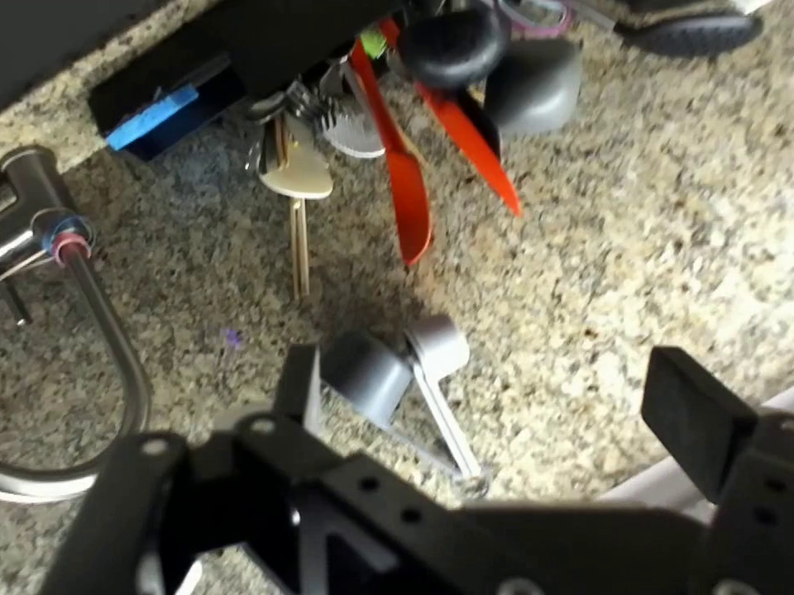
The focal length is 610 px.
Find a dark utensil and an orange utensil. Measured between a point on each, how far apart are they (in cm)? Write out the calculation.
Dark utensil: pixel (450, 44), depth ≈ 42.9 cm
Orange utensil: pixel (406, 176), depth ≈ 51.3 cm
Offset in the image plane ≈ 8.1 cm
Depth offset = 51.3 − 42.9 = 8.4 cm
Straight-line distance = √(offset in the image plane² + depth offset²) = √(8.1² + 8.4²) = 11.7 cm
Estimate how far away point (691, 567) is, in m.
0.074
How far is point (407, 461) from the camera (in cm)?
57.2
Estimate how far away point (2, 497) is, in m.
0.432
